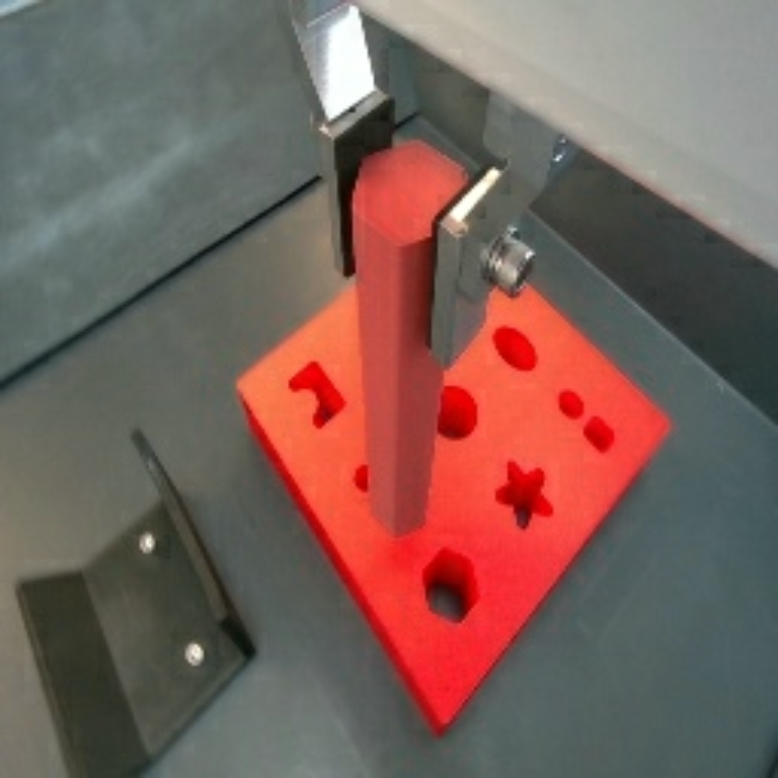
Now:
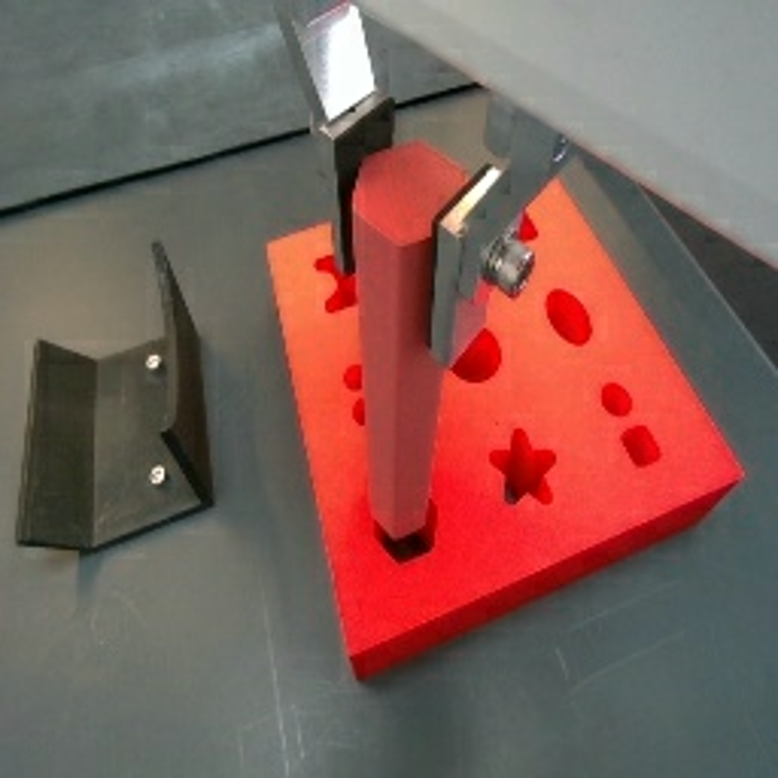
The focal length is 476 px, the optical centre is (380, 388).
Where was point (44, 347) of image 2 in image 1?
[27, 589]
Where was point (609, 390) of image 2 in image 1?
[563, 398]
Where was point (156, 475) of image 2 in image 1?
[193, 653]
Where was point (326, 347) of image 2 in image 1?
[329, 462]
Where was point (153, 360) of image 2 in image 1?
[148, 542]
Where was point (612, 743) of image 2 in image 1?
[636, 671]
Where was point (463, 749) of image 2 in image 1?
[537, 742]
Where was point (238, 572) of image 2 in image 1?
[302, 703]
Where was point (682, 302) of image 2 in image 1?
[579, 291]
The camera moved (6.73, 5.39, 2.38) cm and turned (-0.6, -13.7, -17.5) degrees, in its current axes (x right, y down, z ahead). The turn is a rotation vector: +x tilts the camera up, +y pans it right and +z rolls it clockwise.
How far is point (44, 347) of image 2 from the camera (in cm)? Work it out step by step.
Same point in image 1: (27, 589)
Lens distortion: small, but non-square pixels can throw off triangulation
Depth ≈ 33.1 cm
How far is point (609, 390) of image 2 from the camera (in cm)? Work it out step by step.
Same point in image 1: (563, 398)
Lens distortion: small
With the camera's turn undone = (563, 398) rotated by (0.6, 13.7, 17.5) degrees = (695, 475)
Disparity in x = 695 − 609 = 86 px
Pixels from centre = 695 − 380 = 315 px
Depth = (focal length × move right − pixels from centre × move ahead) / disparity = (476 × 6.73 − 315 × 2.38) / 86 = (3203.48 − 749.7) / 86 = 2453.78 / 86 = 28.5 cm
